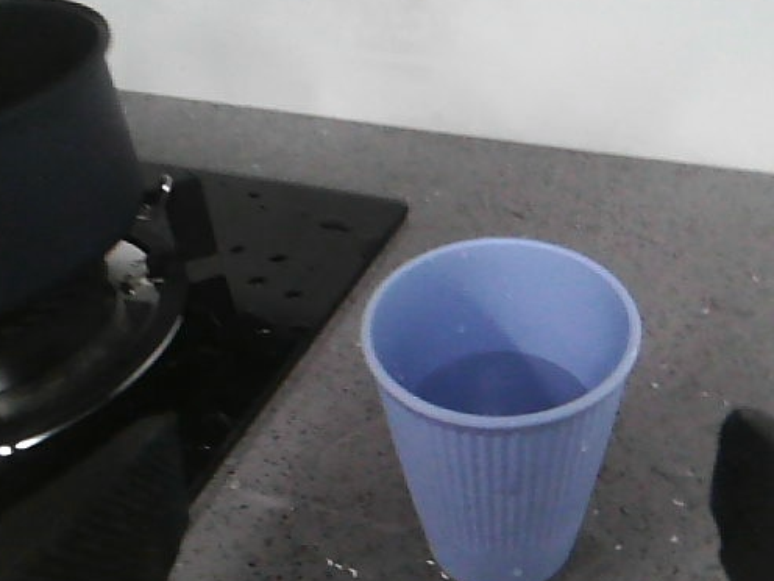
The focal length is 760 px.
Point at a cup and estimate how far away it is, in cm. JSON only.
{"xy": [501, 342], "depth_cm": 27.6}
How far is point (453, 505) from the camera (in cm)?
23.1
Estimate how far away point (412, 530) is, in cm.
29.3
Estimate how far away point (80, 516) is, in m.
0.083
